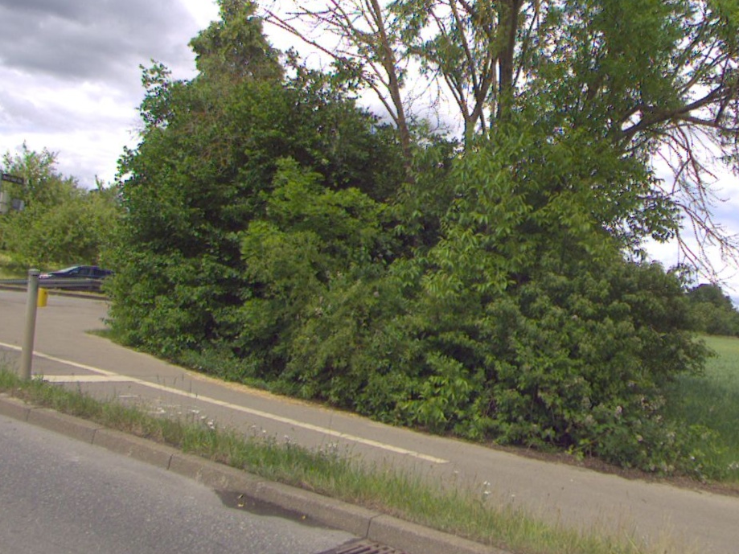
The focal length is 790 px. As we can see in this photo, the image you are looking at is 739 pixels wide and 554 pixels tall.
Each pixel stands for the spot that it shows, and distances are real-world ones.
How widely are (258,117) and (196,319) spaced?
147 inches

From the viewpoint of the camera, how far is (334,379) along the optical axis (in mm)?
12187

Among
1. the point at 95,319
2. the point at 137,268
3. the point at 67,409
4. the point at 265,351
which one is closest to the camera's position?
the point at 67,409

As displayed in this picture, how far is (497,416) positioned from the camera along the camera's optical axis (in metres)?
11.7

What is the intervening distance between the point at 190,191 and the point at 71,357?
12.3 feet

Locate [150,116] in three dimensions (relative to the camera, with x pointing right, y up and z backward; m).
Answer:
(-4.31, 3.05, -16.69)

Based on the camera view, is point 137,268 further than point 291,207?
Yes

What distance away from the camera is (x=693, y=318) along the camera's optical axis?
37.5 feet

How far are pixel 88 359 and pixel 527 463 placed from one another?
25.5 ft

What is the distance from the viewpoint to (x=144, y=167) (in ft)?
54.3

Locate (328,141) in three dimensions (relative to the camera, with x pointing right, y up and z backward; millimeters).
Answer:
(-740, 2455, -15306)

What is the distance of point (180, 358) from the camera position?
14838 millimetres

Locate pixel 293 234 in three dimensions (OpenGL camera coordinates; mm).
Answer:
(-1210, 664, -13276)

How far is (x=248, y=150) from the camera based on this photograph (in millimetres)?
15591

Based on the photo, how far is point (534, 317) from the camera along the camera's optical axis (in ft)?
38.5

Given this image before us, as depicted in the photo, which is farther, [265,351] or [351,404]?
[265,351]

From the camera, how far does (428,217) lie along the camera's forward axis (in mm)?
14797

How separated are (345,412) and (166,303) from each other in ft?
16.2

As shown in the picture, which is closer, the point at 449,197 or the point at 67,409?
the point at 67,409

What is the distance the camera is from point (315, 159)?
1510 centimetres

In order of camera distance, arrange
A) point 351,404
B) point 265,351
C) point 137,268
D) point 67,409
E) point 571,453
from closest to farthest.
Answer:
1. point 67,409
2. point 571,453
3. point 351,404
4. point 265,351
5. point 137,268

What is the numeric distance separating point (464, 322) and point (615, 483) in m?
3.41

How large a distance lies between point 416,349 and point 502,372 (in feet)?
4.48
